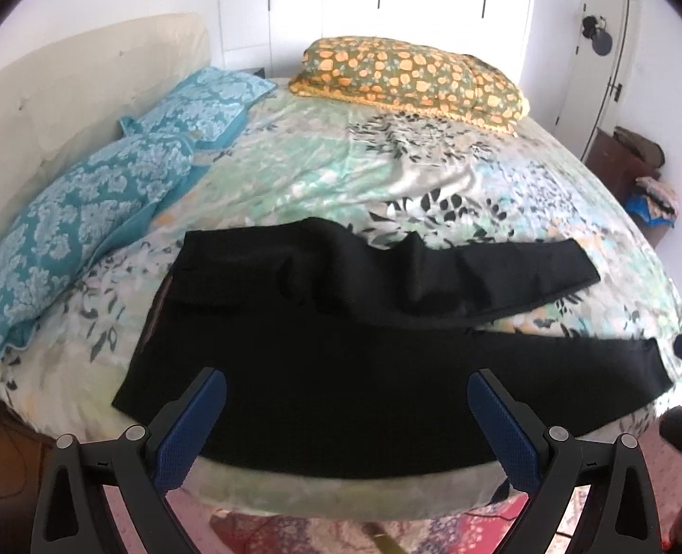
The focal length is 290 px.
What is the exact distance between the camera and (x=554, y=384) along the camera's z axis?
1.022 feet

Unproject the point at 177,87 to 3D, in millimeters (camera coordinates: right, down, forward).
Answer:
(-720, -842, 949)

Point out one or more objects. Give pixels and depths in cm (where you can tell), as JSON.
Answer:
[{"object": "bed", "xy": [301, 182], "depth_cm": 63.3}, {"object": "white door", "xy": [600, 63]}, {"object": "blue pillows", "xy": [84, 210]}, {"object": "sheet", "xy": [330, 172], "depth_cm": 66.7}, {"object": "cream headboard", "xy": [88, 82]}]

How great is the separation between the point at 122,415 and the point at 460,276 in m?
0.55

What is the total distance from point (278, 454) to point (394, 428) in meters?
0.13

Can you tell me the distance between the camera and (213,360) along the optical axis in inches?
13.30

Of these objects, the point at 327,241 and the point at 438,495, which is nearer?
the point at 438,495

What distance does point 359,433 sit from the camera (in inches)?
11.23

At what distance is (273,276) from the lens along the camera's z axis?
1.324ft

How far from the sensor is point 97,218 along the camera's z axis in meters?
0.45

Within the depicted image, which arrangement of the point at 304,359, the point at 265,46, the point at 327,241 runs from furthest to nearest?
the point at 265,46
the point at 327,241
the point at 304,359

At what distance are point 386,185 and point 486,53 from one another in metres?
2.12

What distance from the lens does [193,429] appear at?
3.05 inches

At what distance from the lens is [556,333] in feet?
1.25

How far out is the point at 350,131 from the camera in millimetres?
867

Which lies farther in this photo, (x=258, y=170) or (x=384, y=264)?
(x=258, y=170)

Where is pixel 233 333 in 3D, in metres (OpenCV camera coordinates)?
(-0.142, 0.073, 0.364)

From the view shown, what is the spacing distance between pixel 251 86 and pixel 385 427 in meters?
1.29
